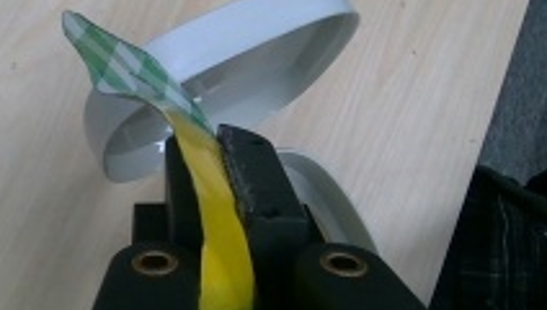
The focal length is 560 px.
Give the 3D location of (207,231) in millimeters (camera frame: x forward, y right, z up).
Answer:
(80, -10, -11)

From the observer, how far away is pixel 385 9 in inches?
13.82

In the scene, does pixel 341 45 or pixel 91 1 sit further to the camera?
pixel 91 1

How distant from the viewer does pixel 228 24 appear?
121 mm

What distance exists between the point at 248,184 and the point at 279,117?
0.230 metres

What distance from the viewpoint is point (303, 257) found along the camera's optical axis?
7.5 cm

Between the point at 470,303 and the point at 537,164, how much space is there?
850mm

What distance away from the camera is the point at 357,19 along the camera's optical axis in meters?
0.143

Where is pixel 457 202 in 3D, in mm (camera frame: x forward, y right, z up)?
(335, 99, -26)

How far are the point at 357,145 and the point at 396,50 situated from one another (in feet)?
0.214

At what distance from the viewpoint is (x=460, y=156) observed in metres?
0.342

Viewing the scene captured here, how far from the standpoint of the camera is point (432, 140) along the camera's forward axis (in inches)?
13.36

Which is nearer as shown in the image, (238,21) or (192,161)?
(192,161)

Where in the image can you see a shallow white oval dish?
[225, 71]

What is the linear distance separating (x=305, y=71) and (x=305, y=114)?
141 millimetres

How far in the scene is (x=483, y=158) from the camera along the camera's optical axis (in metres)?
1.145

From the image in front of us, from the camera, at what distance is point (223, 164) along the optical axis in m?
0.096

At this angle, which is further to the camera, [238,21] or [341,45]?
[341,45]
